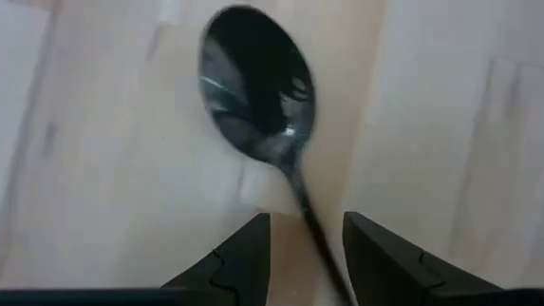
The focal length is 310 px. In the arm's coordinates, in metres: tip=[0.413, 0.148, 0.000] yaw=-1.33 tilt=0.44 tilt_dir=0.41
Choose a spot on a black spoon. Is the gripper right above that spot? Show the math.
Black spoon: pixel (256, 81)
Going straight down, the gripper lands at: (311, 226)
Offset right in the image ≈ -0.018 m
Offset up in the image ≈ 0.051 m
Image right, in the arm's axes = (cos(yaw), sin(yaw)) = (cos(-1.33), sin(-1.33)) = (0.238, -0.971)
Image up, in the arm's axes = (-sin(yaw), cos(yaw)) = (0.971, 0.238)
Move = offset right * image right + offset up * image up = -0.018 * (0.238, -0.971) + 0.051 * (0.971, 0.238) = (0.045, 0.030) m
Goal = tip + move = (0.413, 0.148) + (0.045, 0.030) = (0.458, 0.178) m
Length of the move = sqrt(0.045^2 + 0.030^2) = 0.054 m
Lined up (within 0.02 m)? 0.054 >= 0.02, so no
